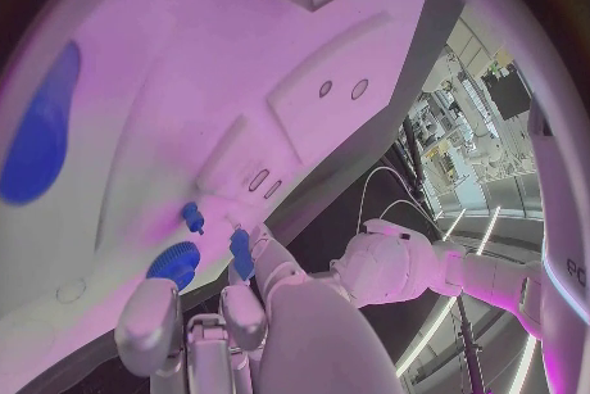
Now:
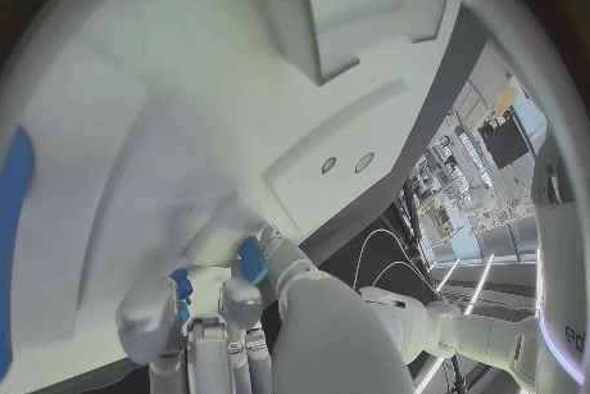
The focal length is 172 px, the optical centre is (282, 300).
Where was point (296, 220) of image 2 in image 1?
[299, 150]
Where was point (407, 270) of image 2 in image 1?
[412, 209]
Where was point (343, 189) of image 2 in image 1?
[341, 118]
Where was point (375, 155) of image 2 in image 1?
[369, 82]
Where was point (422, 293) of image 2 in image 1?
[427, 232]
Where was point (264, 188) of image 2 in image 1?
[267, 113]
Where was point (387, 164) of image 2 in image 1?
[385, 97]
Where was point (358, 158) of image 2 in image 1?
[353, 84]
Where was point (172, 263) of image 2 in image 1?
[183, 195]
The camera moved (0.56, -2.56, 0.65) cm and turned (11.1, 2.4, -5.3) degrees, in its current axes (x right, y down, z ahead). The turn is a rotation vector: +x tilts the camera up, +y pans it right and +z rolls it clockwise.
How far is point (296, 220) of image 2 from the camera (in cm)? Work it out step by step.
Match in image 1: (299, 150)
Lens distortion: too large to triangulate
Depth by eye ≈ 15.5 cm
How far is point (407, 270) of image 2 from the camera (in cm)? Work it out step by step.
Match in image 1: (412, 209)
Lens distortion: too large to triangulate
Depth by eye ≈ 59.5 cm
